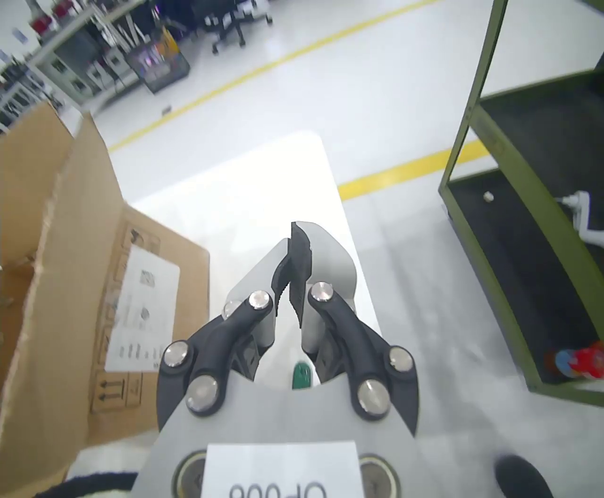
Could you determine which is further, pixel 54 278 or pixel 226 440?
pixel 54 278

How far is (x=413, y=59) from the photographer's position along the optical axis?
1.311m

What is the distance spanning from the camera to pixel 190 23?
2583 mm

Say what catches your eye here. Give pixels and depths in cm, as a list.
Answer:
- green cart [519,227]: 65.9 cm

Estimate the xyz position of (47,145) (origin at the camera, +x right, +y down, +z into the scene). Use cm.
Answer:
(-25.4, -10.0, 21.6)

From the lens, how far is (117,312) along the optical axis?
21.4cm

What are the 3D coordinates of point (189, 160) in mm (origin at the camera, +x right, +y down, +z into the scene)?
(-752, -580, 1625)

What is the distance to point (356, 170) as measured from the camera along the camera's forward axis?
43.80 inches

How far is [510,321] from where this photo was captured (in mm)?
561

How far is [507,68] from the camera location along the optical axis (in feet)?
3.423

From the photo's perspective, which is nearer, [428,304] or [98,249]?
[98,249]

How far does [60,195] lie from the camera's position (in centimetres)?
13.5

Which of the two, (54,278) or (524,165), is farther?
(524,165)

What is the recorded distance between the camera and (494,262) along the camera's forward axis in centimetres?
63.8

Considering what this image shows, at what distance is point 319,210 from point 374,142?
39.19 inches

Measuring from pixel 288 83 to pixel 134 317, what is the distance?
1.881m

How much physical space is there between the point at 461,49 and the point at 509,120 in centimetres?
123.2

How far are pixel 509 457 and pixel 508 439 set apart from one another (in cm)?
4.6
